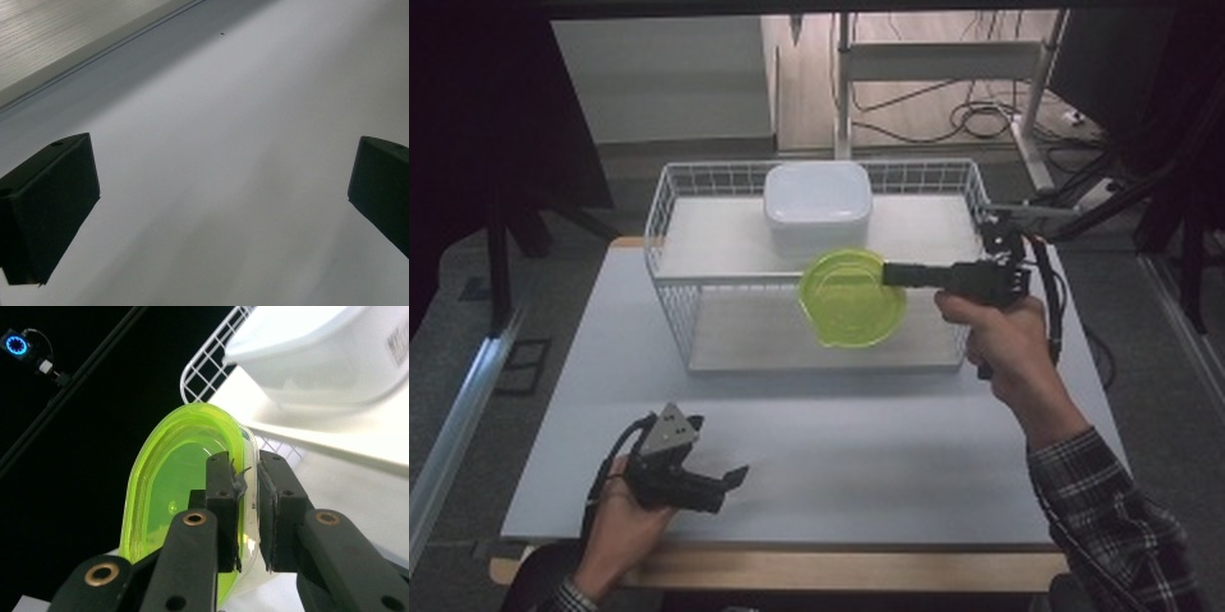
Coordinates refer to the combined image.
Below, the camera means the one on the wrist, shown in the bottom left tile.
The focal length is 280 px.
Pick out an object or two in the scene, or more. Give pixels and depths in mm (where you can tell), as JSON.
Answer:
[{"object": "green bowl", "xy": [169, 483]}, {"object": "white container", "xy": [339, 349], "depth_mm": 134}]

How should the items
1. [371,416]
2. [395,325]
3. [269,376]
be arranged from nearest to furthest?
[395,325], [371,416], [269,376]

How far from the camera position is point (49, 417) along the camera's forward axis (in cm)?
105.1

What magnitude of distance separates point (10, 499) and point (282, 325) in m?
1.25

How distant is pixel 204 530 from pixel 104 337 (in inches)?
45.36

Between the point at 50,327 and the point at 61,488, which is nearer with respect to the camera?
the point at 50,327

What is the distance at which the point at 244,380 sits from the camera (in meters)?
0.33

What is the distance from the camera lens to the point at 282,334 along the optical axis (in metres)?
0.15

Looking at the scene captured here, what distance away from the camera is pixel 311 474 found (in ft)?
1.36

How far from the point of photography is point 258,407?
260mm

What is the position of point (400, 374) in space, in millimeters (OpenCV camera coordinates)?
(104, -45, 141)

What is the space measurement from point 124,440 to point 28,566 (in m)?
0.68

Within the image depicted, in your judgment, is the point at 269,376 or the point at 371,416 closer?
the point at 371,416

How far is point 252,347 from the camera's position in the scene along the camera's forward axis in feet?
0.58

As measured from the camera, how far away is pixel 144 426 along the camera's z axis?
3.972 feet

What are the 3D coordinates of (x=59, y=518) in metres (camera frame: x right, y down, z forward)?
(-0.608, 0.250, 1.197)

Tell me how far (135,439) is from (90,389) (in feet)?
0.86

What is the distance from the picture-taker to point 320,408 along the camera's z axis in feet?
0.62
